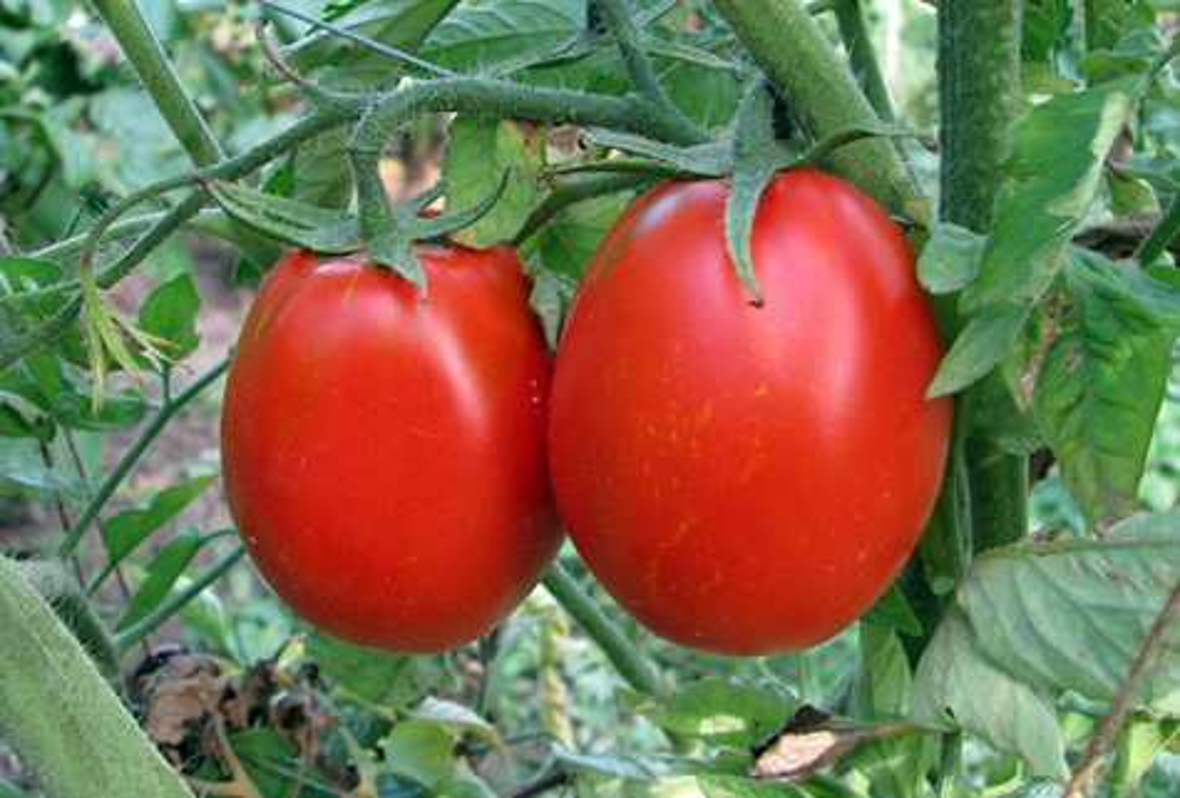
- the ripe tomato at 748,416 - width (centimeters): 6.3
